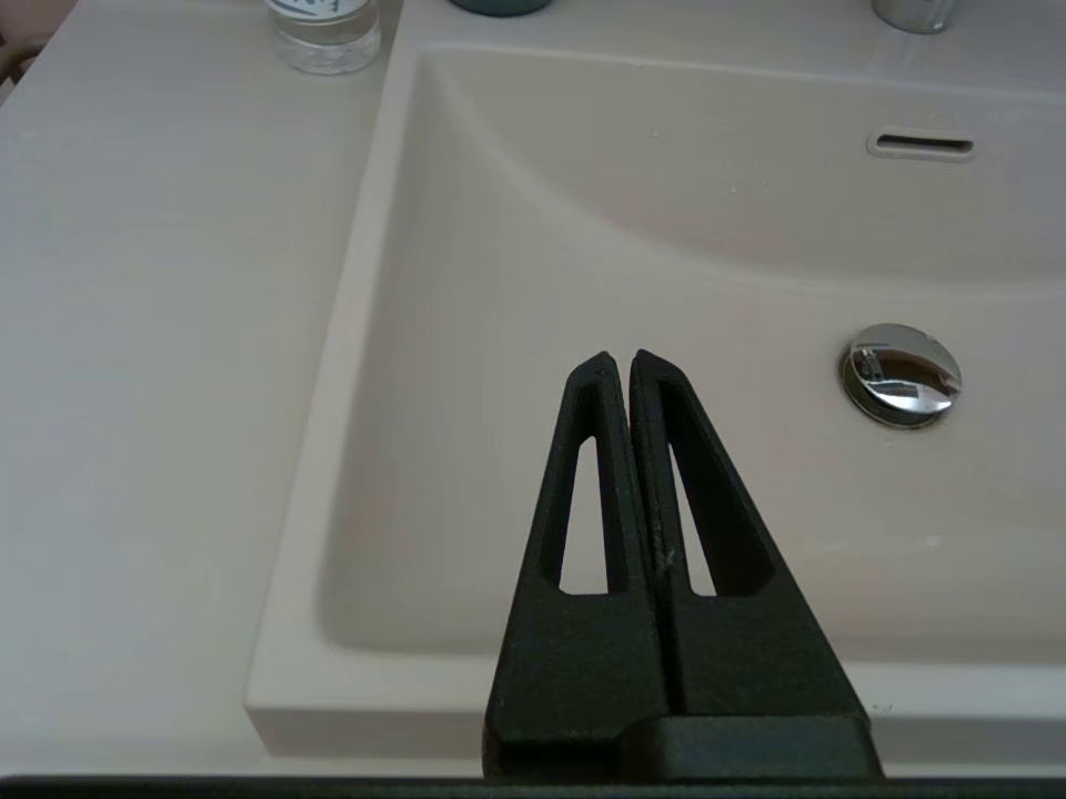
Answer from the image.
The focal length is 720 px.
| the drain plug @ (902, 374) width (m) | 0.06 |
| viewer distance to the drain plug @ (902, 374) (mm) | 399 |
